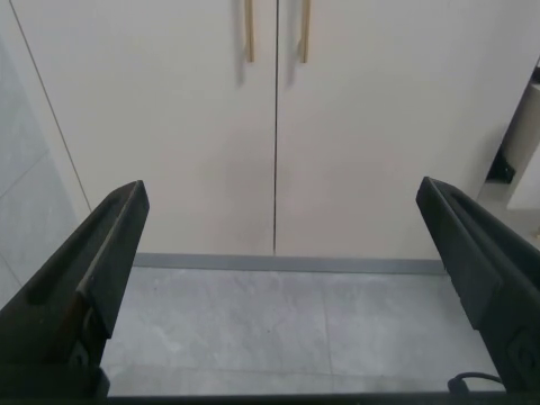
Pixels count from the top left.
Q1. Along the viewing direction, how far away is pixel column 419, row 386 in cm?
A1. I'd estimate 77.1 cm.

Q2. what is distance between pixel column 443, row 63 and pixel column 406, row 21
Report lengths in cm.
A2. Estimated: 9.5 cm.

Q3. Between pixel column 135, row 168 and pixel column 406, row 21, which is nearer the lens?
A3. Pixel column 406, row 21 is the nearer one.

